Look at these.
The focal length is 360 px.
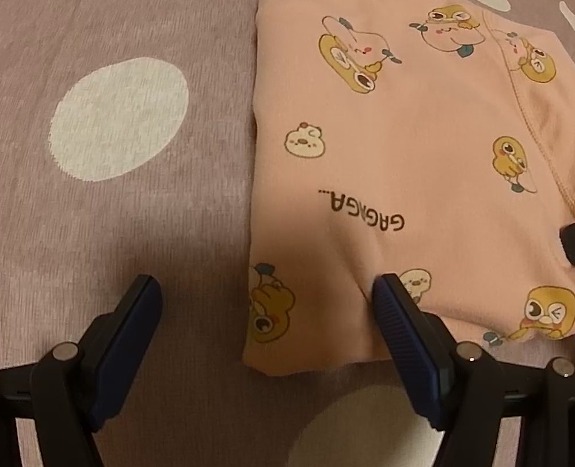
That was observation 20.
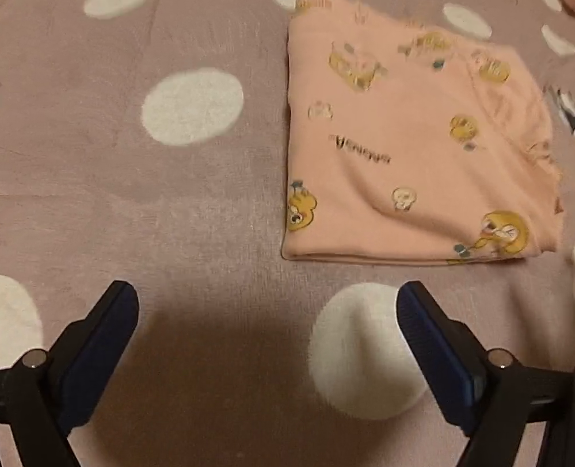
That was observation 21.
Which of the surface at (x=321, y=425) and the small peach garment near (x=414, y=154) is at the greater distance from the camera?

the small peach garment near (x=414, y=154)

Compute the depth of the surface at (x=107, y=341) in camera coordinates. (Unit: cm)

approximately 8.7 cm

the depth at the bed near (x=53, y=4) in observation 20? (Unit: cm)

approximately 15.8 cm

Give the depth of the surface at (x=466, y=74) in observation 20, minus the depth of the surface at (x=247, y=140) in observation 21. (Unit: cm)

-5.1 cm

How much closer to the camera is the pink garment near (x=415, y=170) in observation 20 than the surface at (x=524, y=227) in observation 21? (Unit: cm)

4.6 cm

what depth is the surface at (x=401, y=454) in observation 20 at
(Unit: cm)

approximately 11.1 cm

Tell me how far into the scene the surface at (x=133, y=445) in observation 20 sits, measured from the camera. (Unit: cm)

approximately 9.9 cm

